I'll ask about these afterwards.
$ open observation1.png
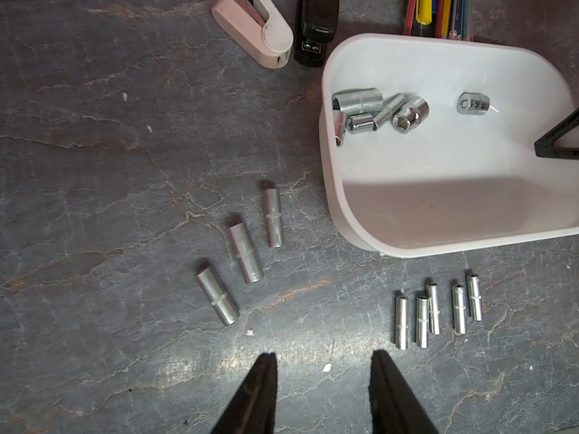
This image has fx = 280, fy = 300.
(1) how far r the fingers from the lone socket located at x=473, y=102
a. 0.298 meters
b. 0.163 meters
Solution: a. 0.298 meters
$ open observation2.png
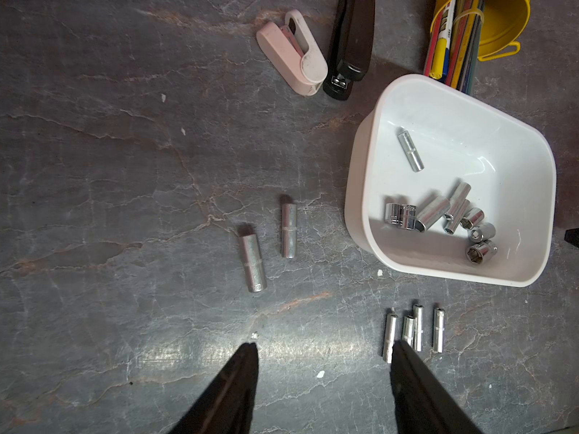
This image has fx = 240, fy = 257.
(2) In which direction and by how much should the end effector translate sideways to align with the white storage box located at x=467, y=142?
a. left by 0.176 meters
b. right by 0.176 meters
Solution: b. right by 0.176 meters
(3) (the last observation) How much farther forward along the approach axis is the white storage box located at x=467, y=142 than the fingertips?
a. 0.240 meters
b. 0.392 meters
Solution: a. 0.240 meters
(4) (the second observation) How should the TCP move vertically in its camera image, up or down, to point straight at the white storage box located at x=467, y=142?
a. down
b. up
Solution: b. up
